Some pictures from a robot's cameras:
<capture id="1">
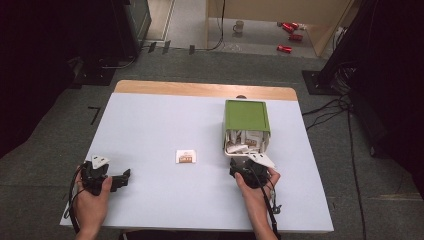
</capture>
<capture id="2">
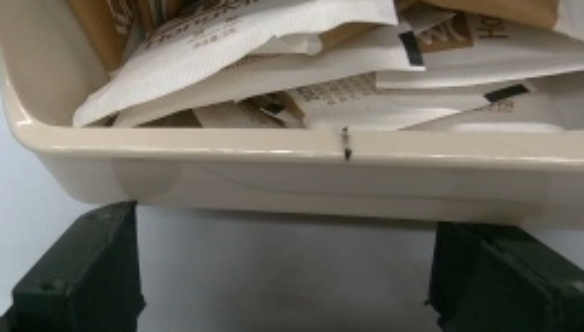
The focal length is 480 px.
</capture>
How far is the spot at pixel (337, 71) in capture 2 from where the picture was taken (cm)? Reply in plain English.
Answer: I'd estimate 9.4 centimeters.
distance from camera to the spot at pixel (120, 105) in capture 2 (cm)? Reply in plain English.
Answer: Looks like 9.2 centimeters.
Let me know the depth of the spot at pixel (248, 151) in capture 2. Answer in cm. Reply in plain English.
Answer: Roughly 7.5 centimeters from the viewpoint.
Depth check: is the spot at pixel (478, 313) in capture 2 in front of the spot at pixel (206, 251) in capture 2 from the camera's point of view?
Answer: Yes
